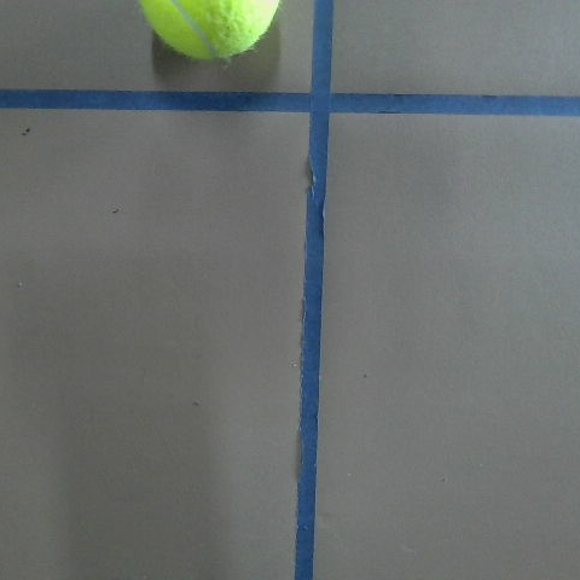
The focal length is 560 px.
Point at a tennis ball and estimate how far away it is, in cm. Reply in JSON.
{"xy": [203, 29], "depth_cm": 25.0}
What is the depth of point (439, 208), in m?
0.30
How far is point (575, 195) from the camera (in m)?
0.30
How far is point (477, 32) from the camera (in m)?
0.29
